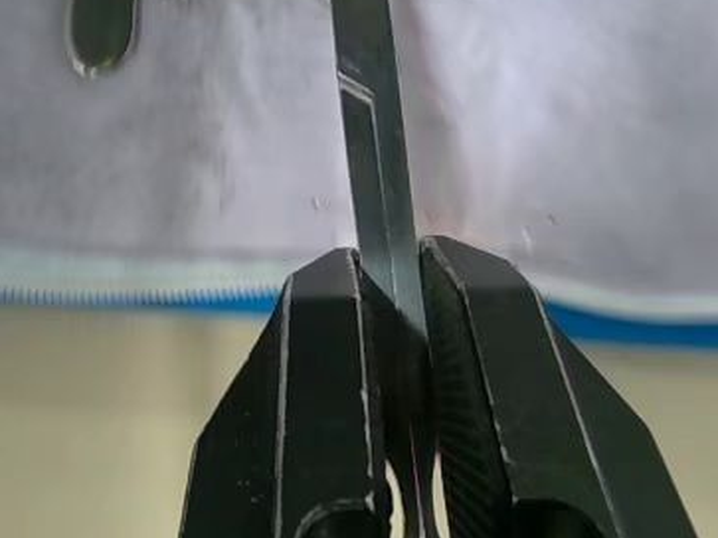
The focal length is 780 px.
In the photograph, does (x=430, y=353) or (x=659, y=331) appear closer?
(x=430, y=353)

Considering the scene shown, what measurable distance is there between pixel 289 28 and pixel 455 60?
30 mm

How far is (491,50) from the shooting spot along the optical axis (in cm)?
14.0

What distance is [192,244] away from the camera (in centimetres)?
13.0

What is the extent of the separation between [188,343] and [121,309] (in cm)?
1.3

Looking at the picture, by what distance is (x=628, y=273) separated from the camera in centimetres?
14.6

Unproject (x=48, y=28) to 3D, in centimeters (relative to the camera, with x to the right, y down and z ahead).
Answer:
(-5.2, -4.0, 12.5)

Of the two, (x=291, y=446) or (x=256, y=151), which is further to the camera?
(x=256, y=151)

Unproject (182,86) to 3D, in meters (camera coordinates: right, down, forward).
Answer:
(-0.030, -0.031, 0.129)

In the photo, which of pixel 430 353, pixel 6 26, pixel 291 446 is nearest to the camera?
pixel 291 446

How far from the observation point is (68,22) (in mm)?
125

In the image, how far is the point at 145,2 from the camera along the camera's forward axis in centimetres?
12.8

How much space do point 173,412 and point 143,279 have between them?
23mm

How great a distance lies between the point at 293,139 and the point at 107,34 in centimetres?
3.6

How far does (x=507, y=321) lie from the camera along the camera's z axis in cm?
7.5

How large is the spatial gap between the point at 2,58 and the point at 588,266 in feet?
0.36

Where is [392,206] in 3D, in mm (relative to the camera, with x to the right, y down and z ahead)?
(5, -9, 112)

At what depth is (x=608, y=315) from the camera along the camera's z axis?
144mm

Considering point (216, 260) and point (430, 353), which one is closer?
point (430, 353)

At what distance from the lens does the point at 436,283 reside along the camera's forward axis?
0.09 m

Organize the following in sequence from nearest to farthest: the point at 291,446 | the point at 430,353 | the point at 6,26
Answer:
the point at 291,446, the point at 430,353, the point at 6,26

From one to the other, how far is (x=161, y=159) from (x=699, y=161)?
0.10 m

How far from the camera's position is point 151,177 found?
12.9cm
